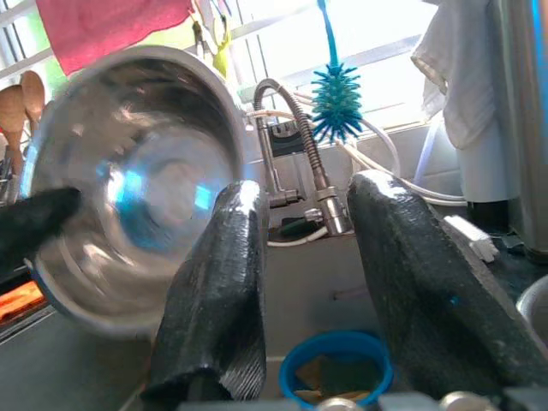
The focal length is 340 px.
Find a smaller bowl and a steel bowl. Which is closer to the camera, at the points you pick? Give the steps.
Smaller bowl: at (336, 342), depth: about 53.9 cm
Steel bowl: at (143, 133), depth: about 20.8 cm
Depths: 20.8 < 53.9
Answer: steel bowl
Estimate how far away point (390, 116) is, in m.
0.574
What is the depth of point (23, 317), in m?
0.501
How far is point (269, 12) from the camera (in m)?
0.564
